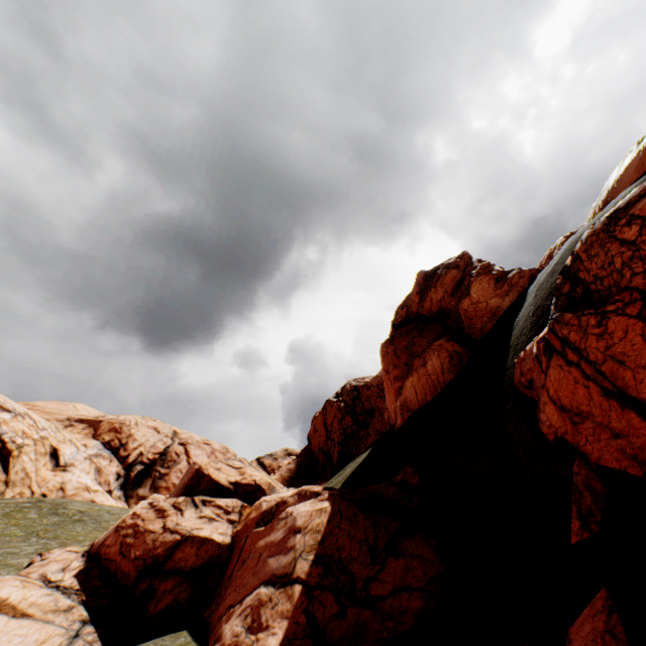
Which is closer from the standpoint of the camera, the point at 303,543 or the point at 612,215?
the point at 612,215

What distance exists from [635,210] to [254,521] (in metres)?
15.9

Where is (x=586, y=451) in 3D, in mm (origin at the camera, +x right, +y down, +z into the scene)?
(5213, 2542, 6379)

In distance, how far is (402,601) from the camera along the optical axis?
7891 millimetres

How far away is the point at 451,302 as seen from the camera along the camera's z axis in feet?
68.4

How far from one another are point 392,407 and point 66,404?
203 ft

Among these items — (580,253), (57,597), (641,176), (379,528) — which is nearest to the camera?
(580,253)

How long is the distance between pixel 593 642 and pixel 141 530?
15.7 m

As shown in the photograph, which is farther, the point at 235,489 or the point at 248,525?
the point at 235,489

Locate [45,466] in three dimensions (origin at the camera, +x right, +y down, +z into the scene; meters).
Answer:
(-33.03, 17.14, 38.50)

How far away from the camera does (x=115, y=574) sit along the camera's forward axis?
13125 millimetres

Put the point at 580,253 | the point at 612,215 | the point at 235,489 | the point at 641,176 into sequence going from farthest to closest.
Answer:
the point at 235,489 → the point at 641,176 → the point at 580,253 → the point at 612,215

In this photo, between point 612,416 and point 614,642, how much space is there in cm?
324

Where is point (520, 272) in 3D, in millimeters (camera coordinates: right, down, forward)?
(9770, -2524, 15992)

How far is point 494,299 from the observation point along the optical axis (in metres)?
17.2

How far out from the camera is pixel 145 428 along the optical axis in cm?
5716

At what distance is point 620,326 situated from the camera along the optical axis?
17.4 feet

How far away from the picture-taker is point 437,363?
19.7 m

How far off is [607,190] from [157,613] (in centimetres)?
2123

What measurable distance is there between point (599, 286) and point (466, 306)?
41.7 ft

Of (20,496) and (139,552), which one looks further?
(20,496)

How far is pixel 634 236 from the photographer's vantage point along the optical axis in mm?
5363

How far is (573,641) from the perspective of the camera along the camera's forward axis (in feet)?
16.0
